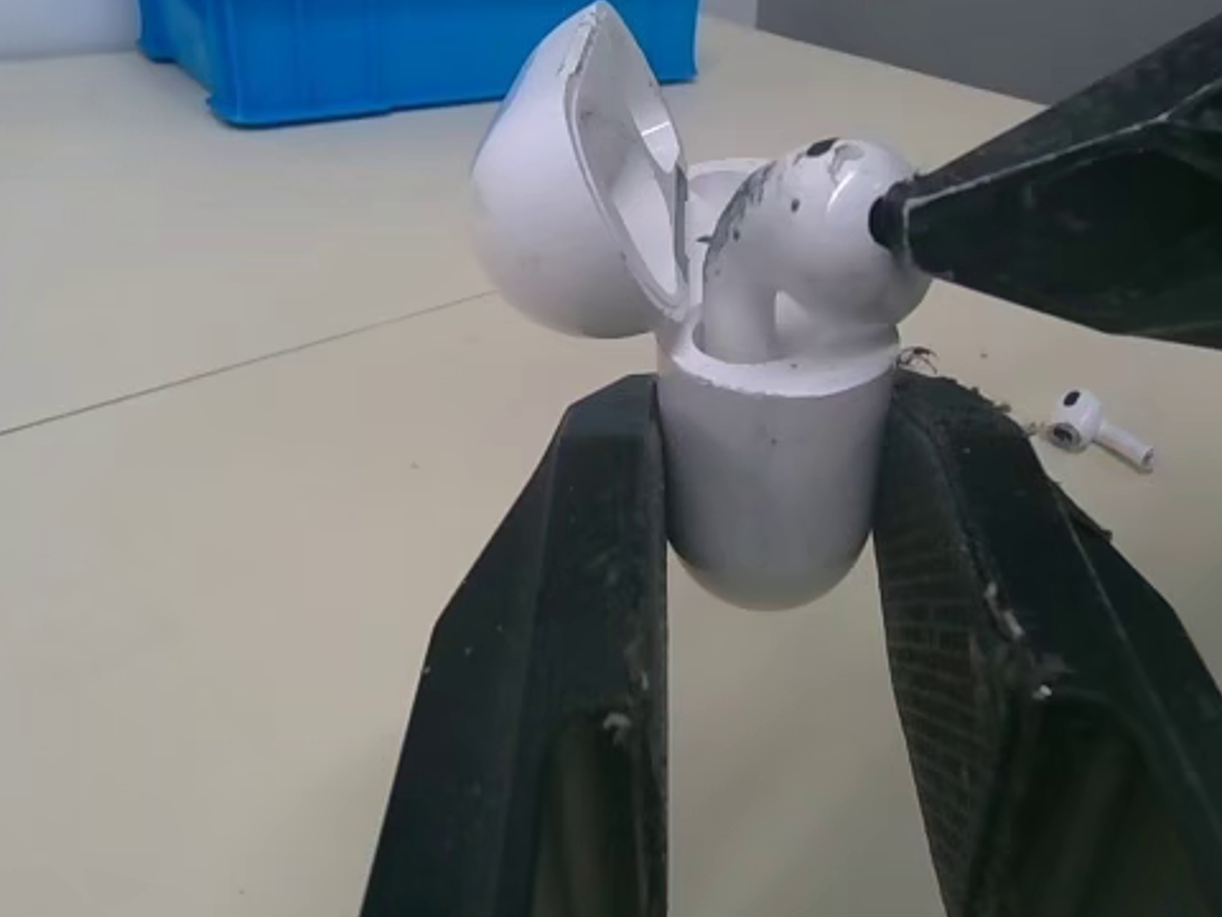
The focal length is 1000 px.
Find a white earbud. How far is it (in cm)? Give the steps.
Location: (1078, 426)
Edges: (1056, 413), (1152, 446)
Span in the image = √((1152 − 1056)² + (446 − 413)²) = 102 px
Real span ≈ 2.7 cm
Depth = focal length × real span ÷ span in the image = 1000 × 2.7 ÷ 102 = 26.5 cm
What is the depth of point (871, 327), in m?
0.078
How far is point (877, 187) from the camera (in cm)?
7.4
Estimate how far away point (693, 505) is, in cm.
8.4
